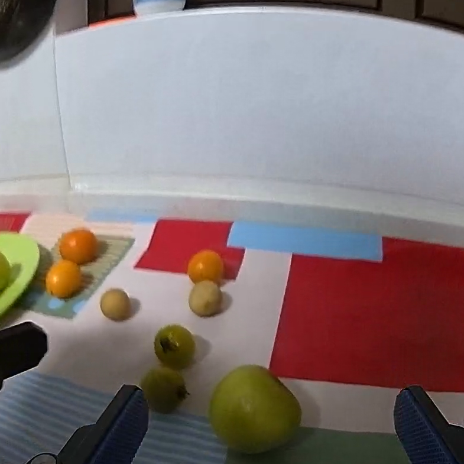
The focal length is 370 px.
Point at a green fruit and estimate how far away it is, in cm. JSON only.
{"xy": [254, 414], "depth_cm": 17.2}
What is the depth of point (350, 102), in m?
0.320
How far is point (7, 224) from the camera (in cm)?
40.2
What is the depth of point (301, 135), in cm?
34.9
